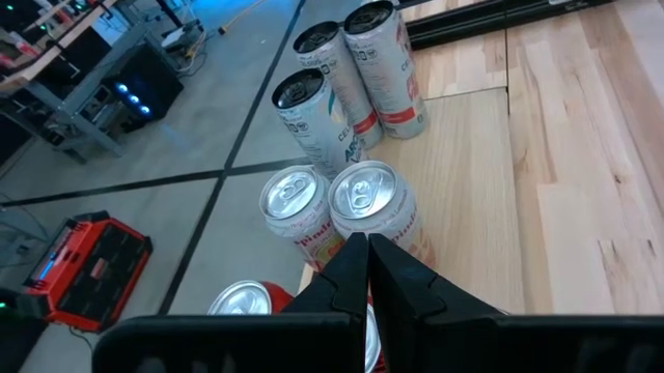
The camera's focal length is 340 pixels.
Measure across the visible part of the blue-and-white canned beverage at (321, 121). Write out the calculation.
Physical size ~ 5.0 cm
Endpoints: (296, 137), (341, 110)
Apparent size = sqrt((341 - 296)**2 + (137 - 110)**2) = 52 px
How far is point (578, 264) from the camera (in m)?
0.313
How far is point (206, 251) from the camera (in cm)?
177.0
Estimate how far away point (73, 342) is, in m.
1.770
